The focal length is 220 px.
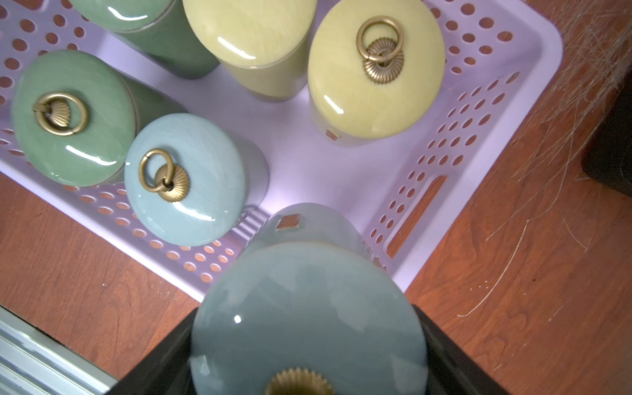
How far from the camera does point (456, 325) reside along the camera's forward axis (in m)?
0.234

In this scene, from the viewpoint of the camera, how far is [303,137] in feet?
0.709

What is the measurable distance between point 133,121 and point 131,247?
77 millimetres

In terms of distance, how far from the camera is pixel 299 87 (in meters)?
0.199

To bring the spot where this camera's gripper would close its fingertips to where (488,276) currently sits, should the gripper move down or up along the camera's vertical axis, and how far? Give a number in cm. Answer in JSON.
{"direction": "down", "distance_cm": 2.7}

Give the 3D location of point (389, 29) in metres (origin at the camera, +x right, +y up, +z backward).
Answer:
(0.043, 0.081, -0.116)

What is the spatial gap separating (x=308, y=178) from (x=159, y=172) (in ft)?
0.416

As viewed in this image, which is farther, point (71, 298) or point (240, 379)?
point (71, 298)

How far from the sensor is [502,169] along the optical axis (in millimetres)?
214

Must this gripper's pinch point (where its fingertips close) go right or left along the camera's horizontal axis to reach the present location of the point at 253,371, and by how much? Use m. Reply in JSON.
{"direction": "left", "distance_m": 0.017}

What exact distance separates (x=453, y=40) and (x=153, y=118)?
22.4 centimetres

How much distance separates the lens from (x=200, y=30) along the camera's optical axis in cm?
12.8

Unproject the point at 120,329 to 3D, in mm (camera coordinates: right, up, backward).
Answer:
(-211, -142, -250)

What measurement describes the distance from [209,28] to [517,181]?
285mm

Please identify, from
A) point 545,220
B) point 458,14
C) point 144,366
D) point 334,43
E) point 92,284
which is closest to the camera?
point 144,366

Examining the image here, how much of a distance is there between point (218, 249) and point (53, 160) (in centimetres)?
11.7

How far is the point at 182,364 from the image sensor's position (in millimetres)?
75

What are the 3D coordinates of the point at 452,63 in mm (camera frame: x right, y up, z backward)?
(120, 101, -183)

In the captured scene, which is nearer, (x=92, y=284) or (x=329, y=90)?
(x=329, y=90)

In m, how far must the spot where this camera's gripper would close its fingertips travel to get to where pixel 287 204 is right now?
0.137

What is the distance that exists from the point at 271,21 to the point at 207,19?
3.6 centimetres

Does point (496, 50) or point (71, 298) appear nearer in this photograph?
point (496, 50)

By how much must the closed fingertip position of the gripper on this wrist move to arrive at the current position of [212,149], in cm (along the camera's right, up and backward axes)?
(-5.7, 7.6, -3.6)

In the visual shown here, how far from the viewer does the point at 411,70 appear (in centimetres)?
12.1

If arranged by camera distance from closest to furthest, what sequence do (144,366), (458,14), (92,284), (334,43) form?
1. (144,366)
2. (334,43)
3. (458,14)
4. (92,284)

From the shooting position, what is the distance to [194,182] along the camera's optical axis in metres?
0.131

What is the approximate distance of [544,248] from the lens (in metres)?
0.221
